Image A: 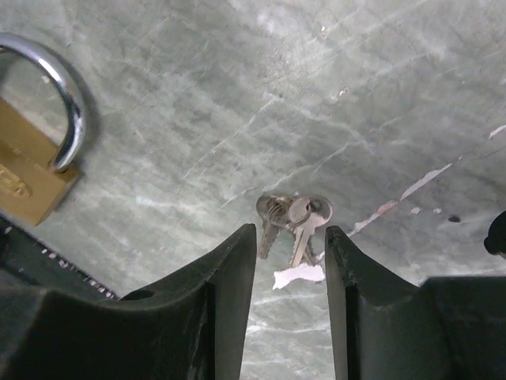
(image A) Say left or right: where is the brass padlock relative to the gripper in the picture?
left

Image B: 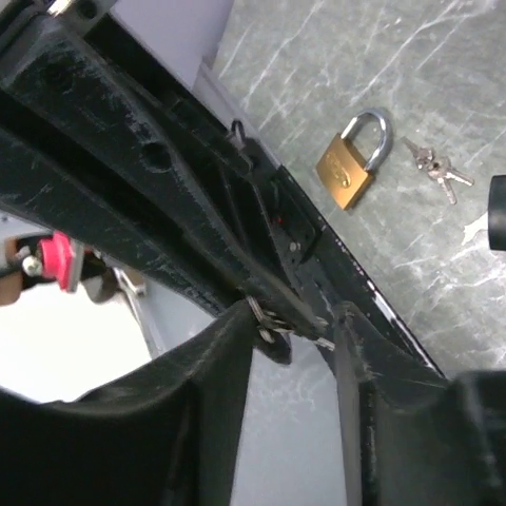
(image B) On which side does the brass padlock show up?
right

